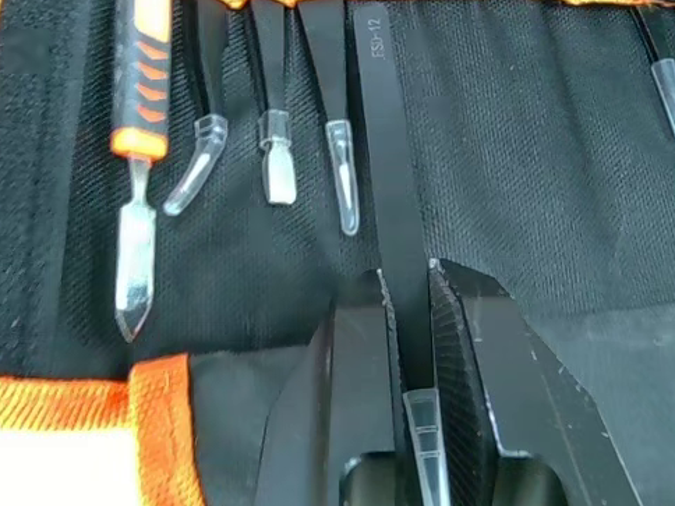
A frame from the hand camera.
Input: Please report the distance between the lens and the point at (148, 240). No need to be exact.
Output: 0.11 meters
Input: the depth at the point at (653, 400)? No need to be exact.
Output: 0.12 meters
Input: Where in the image do you see a black tweezer, and how far from the camera (in m)?
Output: (382, 133), 0.12 meters
